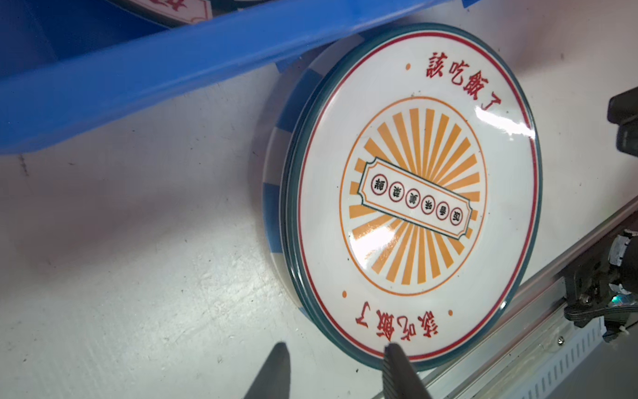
Input: From where this photo was taken, how far away is the spot at 165,217?
(a) 259 millimeters
(b) 397 millimeters
(c) 169 millimeters
Output: c
Input: How long would a straight line from the striped plate at 272,202 to the spot at 564,51 be?
(a) 83 millimeters
(b) 163 millimeters
(c) 320 millimeters
Output: c
Input: Quick one: the striped plate at 272,202 or the spot at 257,317, which is farther out from the camera?
(a) the striped plate at 272,202
(b) the spot at 257,317
Output: b
Input: What depth would a depth sensor at the camera report for the spot at 564,51?
(a) 1000 millimeters
(b) 533 millimeters
(c) 284 millimeters
Output: c
Input: So which is further, the spot at 337,143 or the spot at 170,41?
(a) the spot at 170,41
(b) the spot at 337,143
Output: b
Input: Depth to the spot at 38,161, please.
(a) 146 millimeters
(b) 262 millimeters
Output: a
